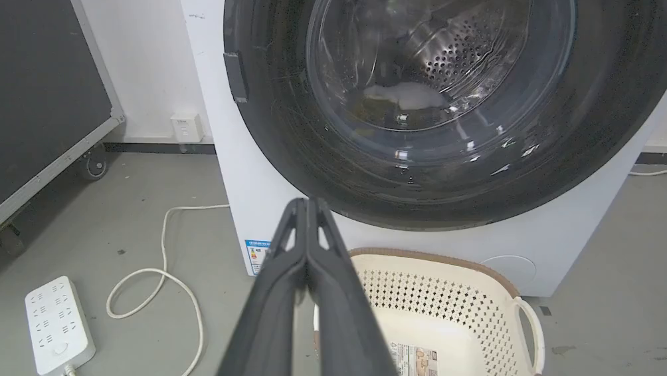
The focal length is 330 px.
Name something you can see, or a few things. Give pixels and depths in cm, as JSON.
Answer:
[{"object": "door", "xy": [460, 75], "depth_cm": 43.5}]

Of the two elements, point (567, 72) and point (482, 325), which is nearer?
point (567, 72)

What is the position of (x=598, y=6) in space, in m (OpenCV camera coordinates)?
(0.265, -0.182, 0.330)

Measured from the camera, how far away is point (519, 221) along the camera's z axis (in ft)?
1.764

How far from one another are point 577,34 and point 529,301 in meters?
0.529

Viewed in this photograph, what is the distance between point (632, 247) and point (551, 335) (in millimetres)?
364

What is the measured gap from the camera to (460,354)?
588mm

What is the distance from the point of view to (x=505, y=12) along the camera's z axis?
384mm

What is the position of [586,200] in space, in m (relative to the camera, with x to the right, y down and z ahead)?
(0.378, 0.019, 0.503)

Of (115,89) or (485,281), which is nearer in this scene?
(485,281)

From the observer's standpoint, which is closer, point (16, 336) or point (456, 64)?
point (456, 64)

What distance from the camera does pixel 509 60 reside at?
1.360ft

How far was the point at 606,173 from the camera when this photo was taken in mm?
473

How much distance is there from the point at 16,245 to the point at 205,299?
0.578m

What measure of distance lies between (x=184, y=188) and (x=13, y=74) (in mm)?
506

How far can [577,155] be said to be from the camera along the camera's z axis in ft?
1.328

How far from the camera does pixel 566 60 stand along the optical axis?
0.373 meters

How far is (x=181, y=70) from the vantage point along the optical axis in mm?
1002
